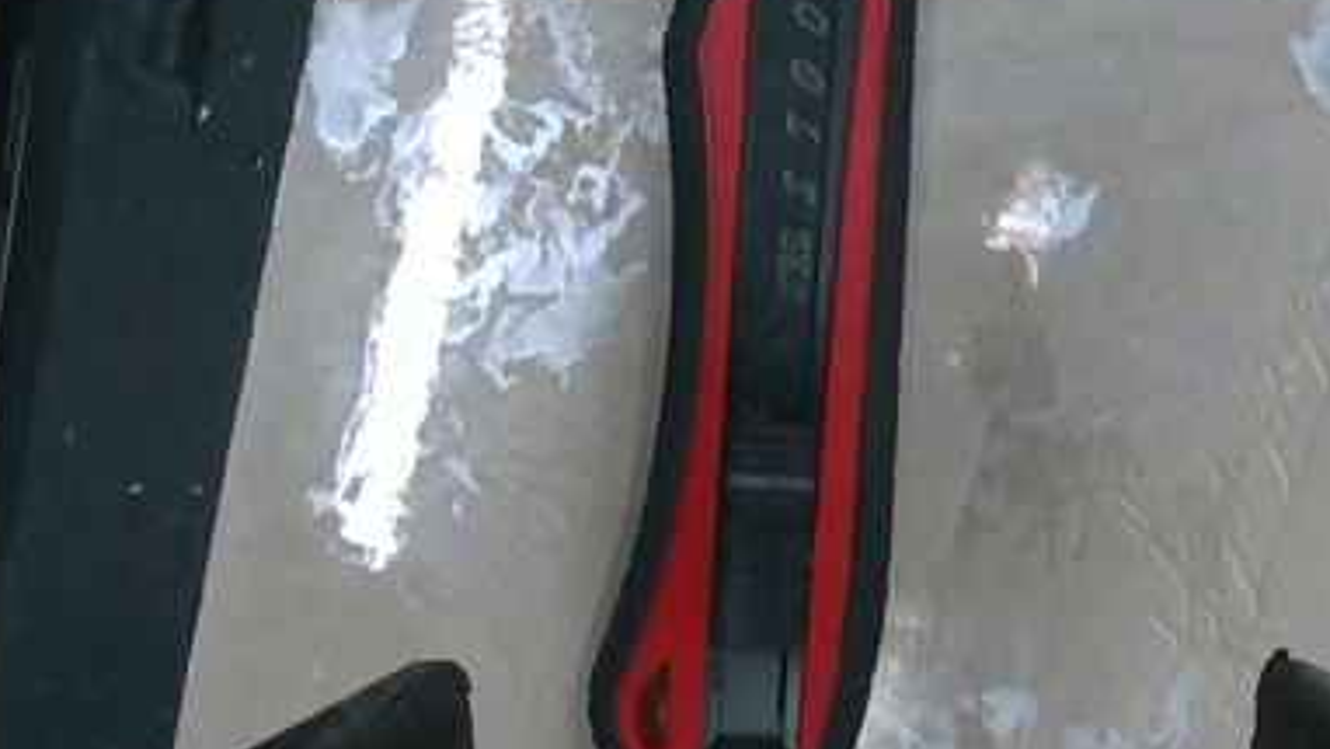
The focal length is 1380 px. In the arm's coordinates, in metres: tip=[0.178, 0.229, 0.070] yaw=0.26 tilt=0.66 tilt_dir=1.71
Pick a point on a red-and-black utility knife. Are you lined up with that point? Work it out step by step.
Red-and-black utility knife: pixel (739, 653)
Where the gripper would land if lowered vertically: (830, 587)
Error right in the picture ≈ -0.013 m
Error up in the picture ≈ -0.010 m
Picture right, in the arm's axes = (cos(yaw), sin(yaw)) = (cos(0.26), sin(0.26)) = (0.966, 0.257)
Picture up, in the arm's axes = (-sin(yaw), cos(yaw)) = (-0.257, 0.966)
Move = error right × picture right + error up × picture up = -0.013 × (0.966, 0.257) + (-0.010) × (-0.257, 0.966) = (-0.010, -0.013) m
Target = tip + move = (0.178, 0.229) + (-0.010, -0.013) = (0.168, 0.216) m
Length of the move = √((-0.010)² + (-0.013)²) = 0.016 m
Lined up (within 0.02 m)? 0.016 < 0.02, so yes
